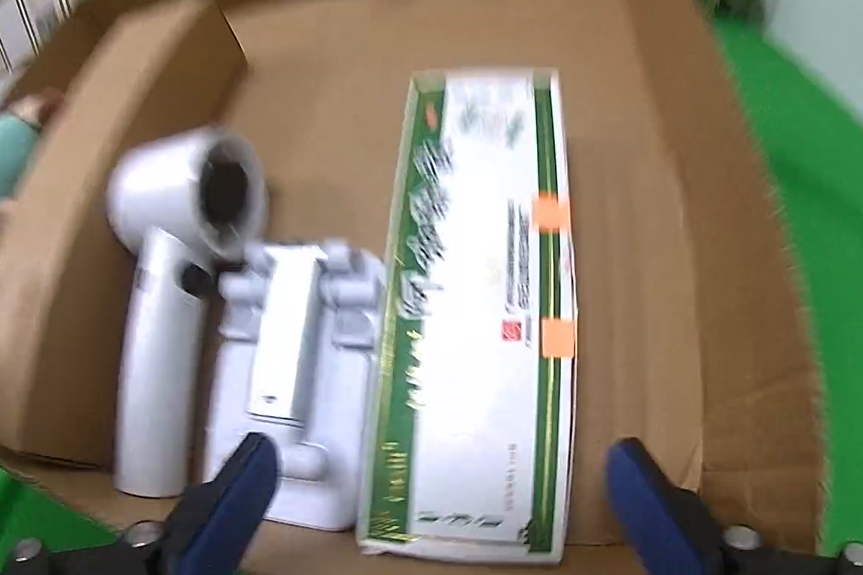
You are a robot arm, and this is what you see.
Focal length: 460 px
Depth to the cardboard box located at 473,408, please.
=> ~14.3 cm
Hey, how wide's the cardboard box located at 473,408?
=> ~6.4 cm
